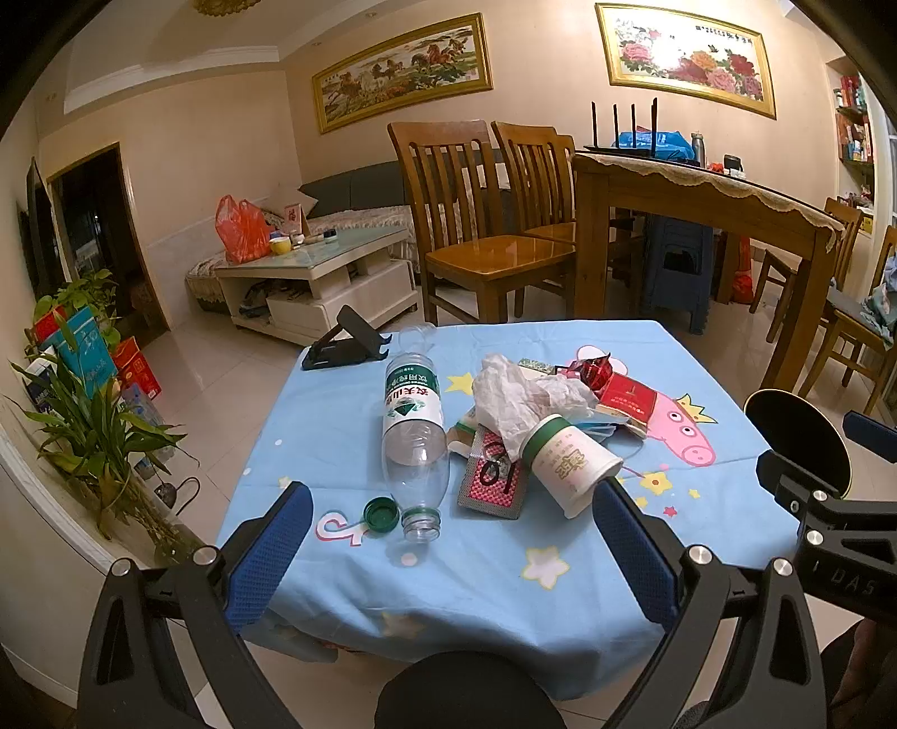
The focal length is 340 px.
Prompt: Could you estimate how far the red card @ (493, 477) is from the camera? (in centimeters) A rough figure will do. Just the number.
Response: 30

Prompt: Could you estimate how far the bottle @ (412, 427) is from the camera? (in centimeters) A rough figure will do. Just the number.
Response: 31

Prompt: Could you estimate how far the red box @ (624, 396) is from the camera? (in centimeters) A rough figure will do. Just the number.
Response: 35

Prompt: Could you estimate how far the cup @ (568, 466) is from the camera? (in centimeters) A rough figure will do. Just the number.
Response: 24

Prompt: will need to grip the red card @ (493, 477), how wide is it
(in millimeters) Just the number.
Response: 56

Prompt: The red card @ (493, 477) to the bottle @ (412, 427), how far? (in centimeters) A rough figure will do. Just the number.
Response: 9

